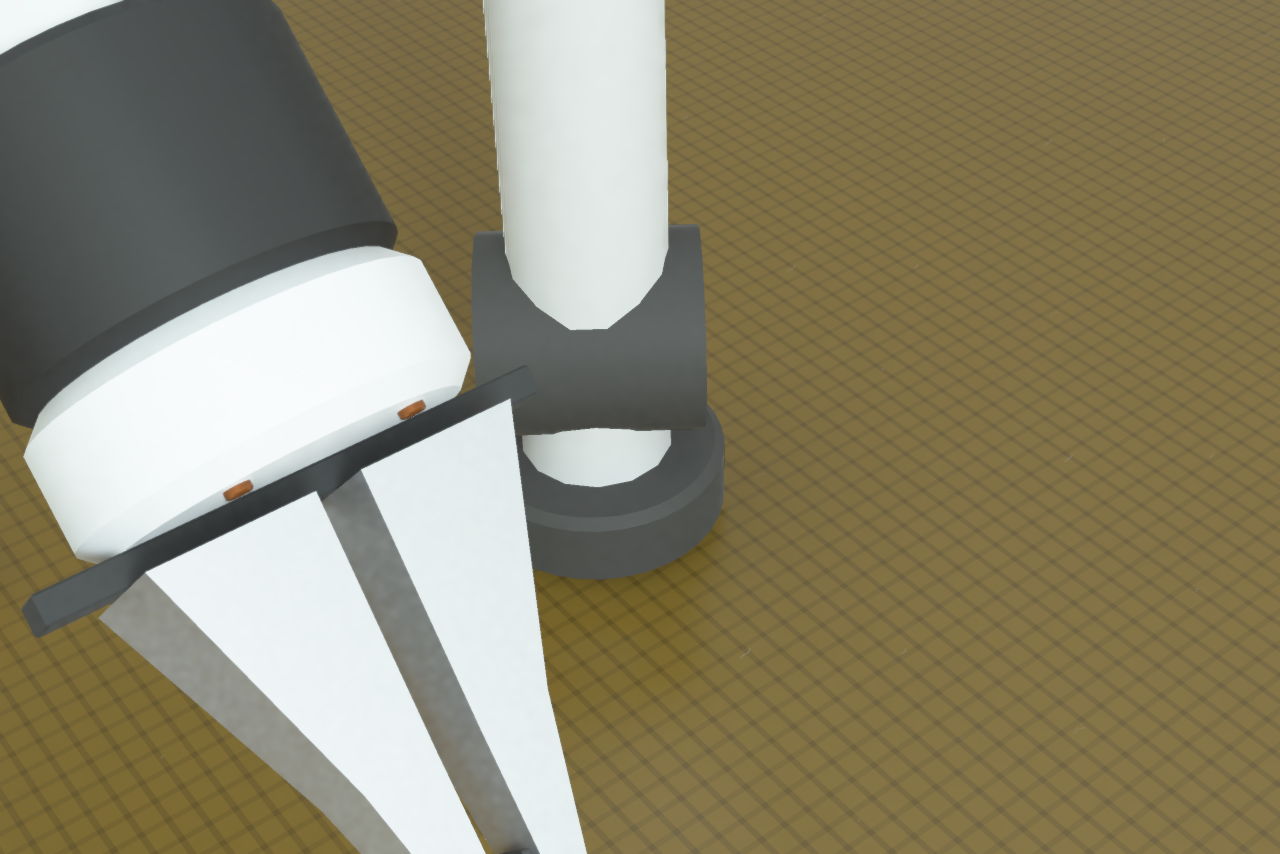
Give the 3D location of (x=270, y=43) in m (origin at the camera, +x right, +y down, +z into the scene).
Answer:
(-0.063, -0.065, 0.317)

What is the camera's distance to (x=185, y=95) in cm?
29.9

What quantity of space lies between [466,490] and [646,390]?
400 millimetres

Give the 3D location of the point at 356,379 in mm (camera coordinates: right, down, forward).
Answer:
(-45, -8, 298)

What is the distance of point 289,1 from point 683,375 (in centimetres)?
56.6

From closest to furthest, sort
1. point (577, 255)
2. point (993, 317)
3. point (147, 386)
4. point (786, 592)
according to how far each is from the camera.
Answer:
point (147, 386) → point (577, 255) → point (786, 592) → point (993, 317)

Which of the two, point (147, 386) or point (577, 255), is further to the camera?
point (577, 255)

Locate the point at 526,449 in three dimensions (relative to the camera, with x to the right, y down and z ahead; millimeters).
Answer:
(-47, 9, 781)

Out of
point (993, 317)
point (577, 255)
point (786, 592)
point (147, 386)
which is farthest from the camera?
point (993, 317)

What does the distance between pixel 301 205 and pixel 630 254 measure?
0.396 m

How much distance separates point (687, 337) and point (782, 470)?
0.130 m

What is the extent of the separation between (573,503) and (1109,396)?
265 millimetres

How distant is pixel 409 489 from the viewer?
0.319 metres

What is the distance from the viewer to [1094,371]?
87.2 centimetres

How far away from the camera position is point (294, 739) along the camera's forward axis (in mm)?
308

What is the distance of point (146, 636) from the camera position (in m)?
0.317

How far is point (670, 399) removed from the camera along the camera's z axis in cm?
72.7

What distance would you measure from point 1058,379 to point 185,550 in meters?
0.620

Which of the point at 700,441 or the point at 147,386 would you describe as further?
the point at 700,441

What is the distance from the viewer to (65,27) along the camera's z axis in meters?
0.297

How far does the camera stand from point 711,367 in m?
0.881

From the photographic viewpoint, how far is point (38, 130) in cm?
29.4

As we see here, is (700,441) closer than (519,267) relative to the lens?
No
